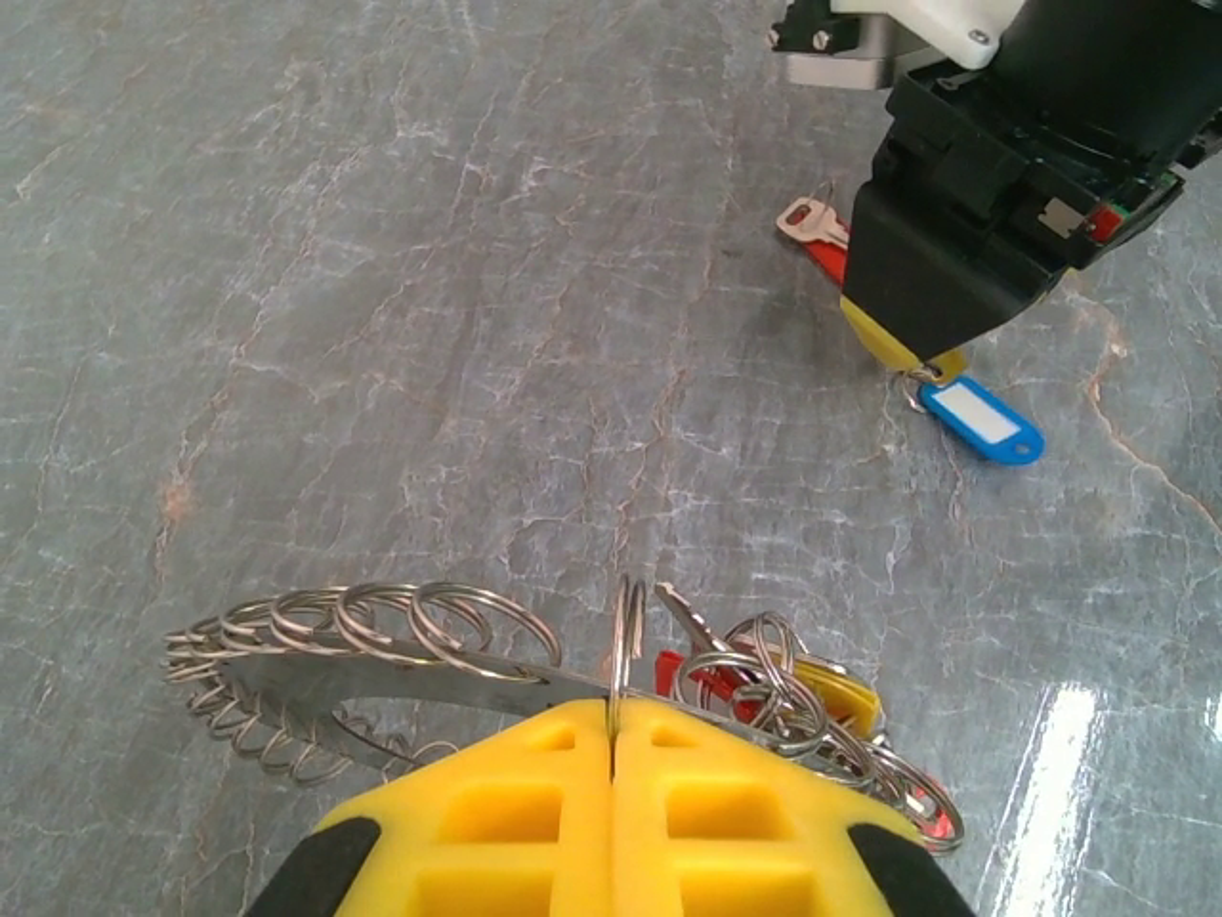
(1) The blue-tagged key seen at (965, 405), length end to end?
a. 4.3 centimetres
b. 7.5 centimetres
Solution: a. 4.3 centimetres
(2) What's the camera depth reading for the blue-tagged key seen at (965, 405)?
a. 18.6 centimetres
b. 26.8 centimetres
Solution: b. 26.8 centimetres
